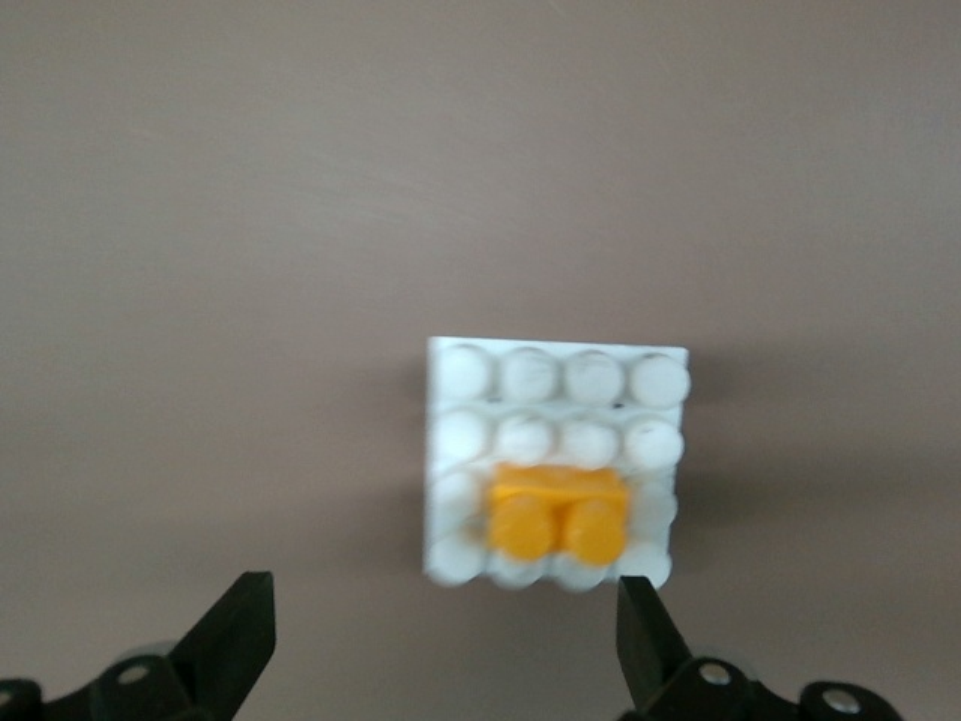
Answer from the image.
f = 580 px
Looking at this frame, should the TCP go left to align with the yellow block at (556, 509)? no
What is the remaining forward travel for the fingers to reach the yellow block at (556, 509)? 10.2 centimetres
